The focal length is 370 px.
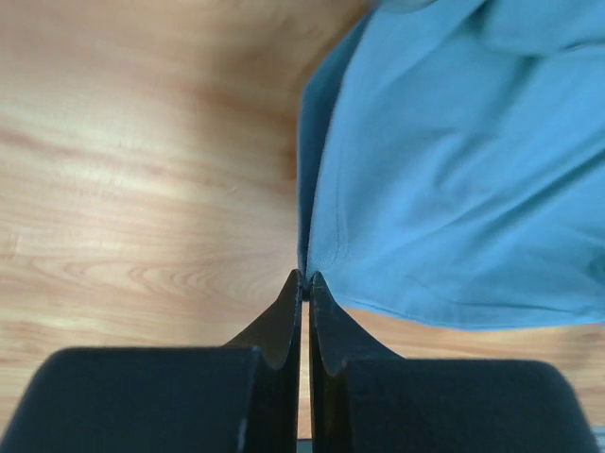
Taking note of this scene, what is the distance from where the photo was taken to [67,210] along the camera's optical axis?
0.26 metres

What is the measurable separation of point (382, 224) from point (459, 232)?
0.321 feet

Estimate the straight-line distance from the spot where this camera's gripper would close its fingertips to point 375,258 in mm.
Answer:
212

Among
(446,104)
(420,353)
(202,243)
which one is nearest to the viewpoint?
(202,243)

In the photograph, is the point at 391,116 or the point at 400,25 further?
the point at 391,116

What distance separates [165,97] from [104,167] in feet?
0.21

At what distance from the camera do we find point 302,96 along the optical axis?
281mm

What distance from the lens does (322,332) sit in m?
0.09

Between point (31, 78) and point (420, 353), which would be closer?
point (31, 78)

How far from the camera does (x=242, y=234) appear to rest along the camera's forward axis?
0.30 m

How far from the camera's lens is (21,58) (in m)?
0.22

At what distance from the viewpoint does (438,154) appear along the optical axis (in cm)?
33.2

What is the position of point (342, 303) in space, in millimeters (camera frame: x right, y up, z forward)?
(33, -72, 357)

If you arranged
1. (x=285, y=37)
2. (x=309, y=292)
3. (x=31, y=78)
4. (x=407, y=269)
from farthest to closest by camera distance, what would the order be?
(x=407, y=269) → (x=285, y=37) → (x=31, y=78) → (x=309, y=292)

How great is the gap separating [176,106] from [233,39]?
62 millimetres

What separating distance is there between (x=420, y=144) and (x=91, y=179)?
26.2 cm

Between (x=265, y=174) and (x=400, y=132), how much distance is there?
0.400 ft

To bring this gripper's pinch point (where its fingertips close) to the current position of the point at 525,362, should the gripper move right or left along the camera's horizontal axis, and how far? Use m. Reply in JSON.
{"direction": "right", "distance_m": 0.021}

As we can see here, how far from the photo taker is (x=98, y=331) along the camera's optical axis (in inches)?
11.42

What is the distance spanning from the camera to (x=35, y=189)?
0.806 feet

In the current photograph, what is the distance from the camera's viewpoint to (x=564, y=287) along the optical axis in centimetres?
45.7

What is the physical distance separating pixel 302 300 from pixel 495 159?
31.3cm

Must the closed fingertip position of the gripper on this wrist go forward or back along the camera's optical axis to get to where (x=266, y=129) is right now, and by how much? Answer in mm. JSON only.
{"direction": "forward", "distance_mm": 134}

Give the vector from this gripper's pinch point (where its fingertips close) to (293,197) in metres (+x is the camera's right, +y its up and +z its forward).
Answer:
(-0.012, 0.047, 0.159)

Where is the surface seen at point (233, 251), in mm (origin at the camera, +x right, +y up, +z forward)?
(-62, -18, 306)

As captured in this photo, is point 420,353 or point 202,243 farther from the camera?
point 420,353

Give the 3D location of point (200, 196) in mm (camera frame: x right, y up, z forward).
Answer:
(-83, 25, 283)
